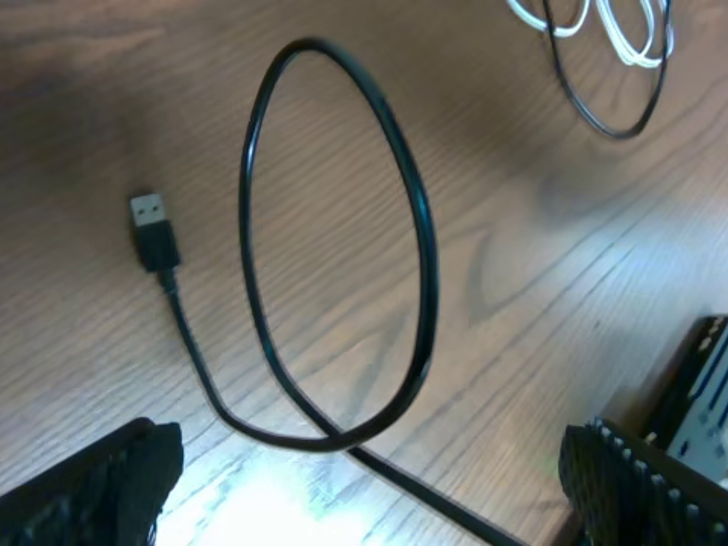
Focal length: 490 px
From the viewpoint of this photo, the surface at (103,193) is 21 cm away.
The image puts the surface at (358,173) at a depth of 27 cm.
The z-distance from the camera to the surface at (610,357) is 37 cm.
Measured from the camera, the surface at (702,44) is 48 cm away.
